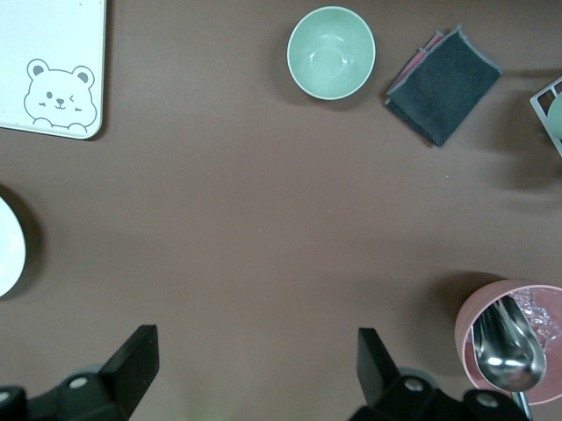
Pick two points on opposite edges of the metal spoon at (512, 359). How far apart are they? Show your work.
Physical size ≈ 9.7 cm
Endpoints: (484, 376), (539, 345)
Size in pixels = √((539 − 484)² + (376 − 345)²) = 63 px
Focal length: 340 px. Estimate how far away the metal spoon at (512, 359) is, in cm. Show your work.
Depth = focal length × physical size ÷ size in pixels = 340 × 9.7 ÷ 63 = 52.3 cm
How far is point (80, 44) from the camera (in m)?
0.514
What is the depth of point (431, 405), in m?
0.097
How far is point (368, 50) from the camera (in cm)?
46.9
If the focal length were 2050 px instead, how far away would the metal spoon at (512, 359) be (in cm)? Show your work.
Depth = focal length × physical size ÷ size in pixels = 2050 × 9.7 ÷ 63 = 315.6 cm
